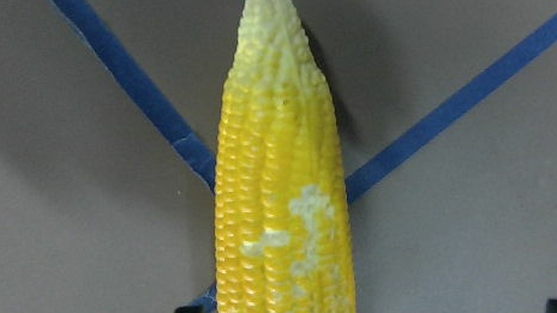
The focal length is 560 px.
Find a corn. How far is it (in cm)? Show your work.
Pixel: (283, 246)
Edge pixels: (217, 195), (344, 190)
Size in the image = √((344 − 217)² + (195 − 190)²) = 127 px
Physical size ≈ 4.3 cm
Depth = focal length × physical size ÷ size in the image = 560 × 4.3 ÷ 127 = 19.0 cm
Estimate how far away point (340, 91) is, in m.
0.222
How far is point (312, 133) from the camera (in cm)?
18.2
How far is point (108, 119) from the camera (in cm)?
20.6
